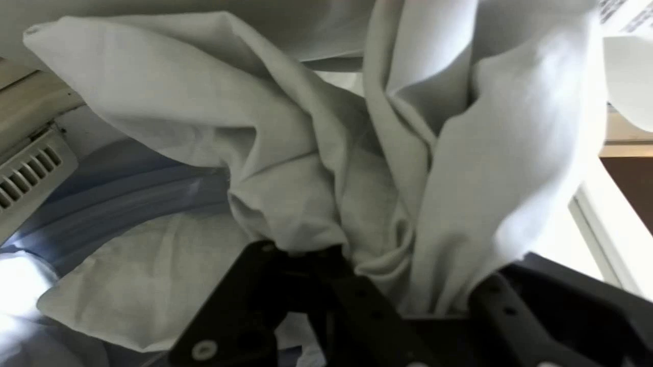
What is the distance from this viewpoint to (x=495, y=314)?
0.088 metres

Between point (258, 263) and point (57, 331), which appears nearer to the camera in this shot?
point (258, 263)

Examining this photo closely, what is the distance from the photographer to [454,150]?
108mm

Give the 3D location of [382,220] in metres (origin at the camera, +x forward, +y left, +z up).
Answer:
(0.126, -0.018, -0.012)

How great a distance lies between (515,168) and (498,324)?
42 mm

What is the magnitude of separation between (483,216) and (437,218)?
1.2 centimetres

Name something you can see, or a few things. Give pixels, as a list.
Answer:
- blue-grey drum wall [143, 179]
- light blue cloth [326, 153]

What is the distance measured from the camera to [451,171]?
0.108 m

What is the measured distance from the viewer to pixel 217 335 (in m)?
0.085

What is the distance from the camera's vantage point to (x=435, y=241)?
10.8 cm

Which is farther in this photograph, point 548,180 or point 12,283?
point 12,283

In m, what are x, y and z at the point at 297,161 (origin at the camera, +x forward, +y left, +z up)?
(0.131, 0.011, 0.008)

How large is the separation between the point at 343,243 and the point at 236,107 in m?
0.057

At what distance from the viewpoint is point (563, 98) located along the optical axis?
101mm

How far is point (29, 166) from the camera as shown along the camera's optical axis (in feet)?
1.002

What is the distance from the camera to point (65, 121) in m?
0.330

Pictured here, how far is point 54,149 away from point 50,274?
0.154 m
